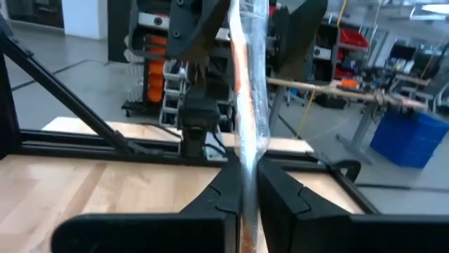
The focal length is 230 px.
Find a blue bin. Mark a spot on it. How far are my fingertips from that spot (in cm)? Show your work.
Where the fingertips would meet: at (247, 166), depth ~ 10.9 cm
Blue bin: at (409, 135), depth ~ 257.6 cm
Forward = object depth - fingertip depth = 257.6 - 10.9 = 246.7 cm
Right of the fingertips ~ 209.1 cm
Down from the fingertips ~ 7.4 cm
Straight-line distance = sqrt(forward**2 + right**2 + down**2) = sqrt(246.7**2 + 209.1**2 + 7.4**2) = 323.5 cm
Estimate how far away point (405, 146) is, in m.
2.617
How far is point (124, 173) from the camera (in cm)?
45.0
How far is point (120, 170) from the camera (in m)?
0.459
